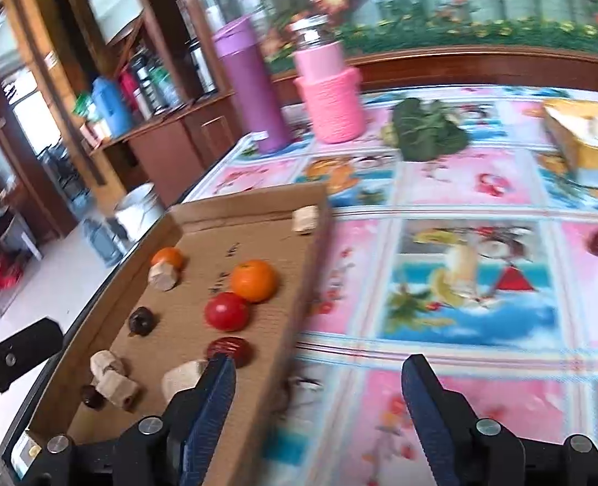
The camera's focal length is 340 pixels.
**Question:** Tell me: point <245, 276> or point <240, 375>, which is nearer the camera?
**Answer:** point <240, 375>

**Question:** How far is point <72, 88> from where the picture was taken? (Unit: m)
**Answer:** 1.545m

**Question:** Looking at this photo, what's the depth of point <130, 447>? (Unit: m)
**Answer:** 0.063m

